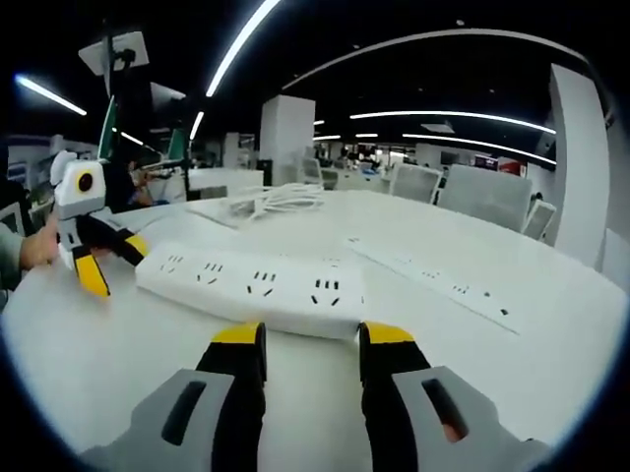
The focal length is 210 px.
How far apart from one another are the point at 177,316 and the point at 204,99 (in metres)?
5.489

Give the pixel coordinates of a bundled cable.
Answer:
[266,202]

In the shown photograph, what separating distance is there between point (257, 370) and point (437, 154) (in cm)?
506.8

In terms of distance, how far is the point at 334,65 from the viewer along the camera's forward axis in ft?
8.858

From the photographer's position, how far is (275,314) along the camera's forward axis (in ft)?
0.425

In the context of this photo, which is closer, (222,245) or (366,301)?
(366,301)

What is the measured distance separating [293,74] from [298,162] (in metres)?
1.846

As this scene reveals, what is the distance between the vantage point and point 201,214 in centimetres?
40.4

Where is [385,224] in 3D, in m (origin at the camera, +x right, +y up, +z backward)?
(0.146, 0.022, -0.411)

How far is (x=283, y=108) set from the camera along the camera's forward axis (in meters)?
3.982

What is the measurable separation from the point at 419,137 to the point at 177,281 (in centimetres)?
536.2

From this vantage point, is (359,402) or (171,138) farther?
(171,138)

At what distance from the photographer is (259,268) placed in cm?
16.1

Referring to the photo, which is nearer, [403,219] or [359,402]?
[359,402]

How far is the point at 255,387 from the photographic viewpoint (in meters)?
0.062

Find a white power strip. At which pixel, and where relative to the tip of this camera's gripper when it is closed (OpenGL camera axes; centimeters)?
(251, 285), offset (-5.7, 1.9, -1.6)

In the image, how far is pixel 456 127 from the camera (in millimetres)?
3492

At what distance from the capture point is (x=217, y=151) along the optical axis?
469.6cm

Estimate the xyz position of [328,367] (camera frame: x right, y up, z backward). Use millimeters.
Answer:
(8, -80, -108)
